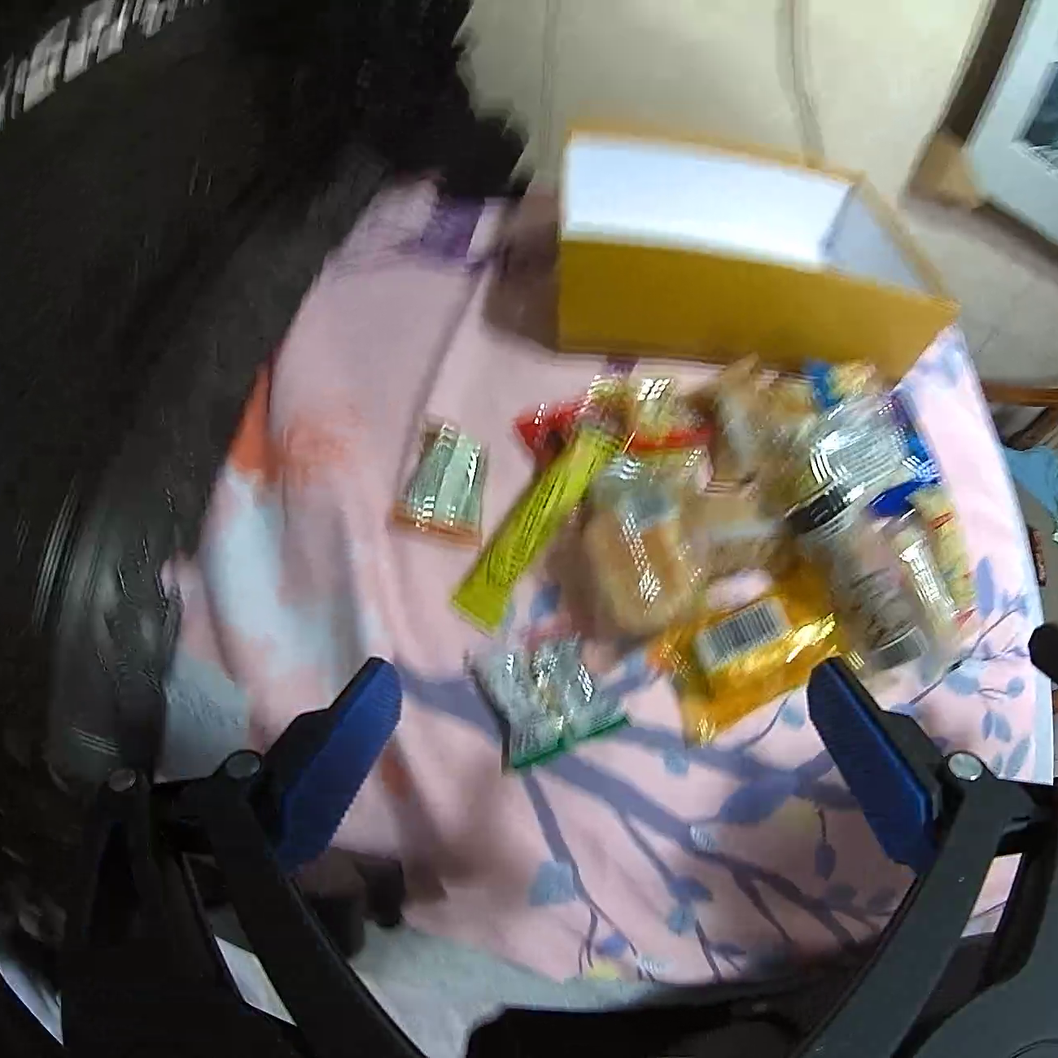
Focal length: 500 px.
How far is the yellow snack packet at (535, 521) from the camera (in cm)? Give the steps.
True size ≈ 14.1 cm
Endpoints: (469, 619), (599, 429)
Size in the image = √((599 - 469)² + (619 - 429)²) = 230 px
Depth = focal length × true size / size in the image = 500 × 14.1 / 230 = 30.7 cm
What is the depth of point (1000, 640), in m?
0.317
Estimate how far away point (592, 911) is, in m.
0.213
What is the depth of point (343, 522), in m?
0.291
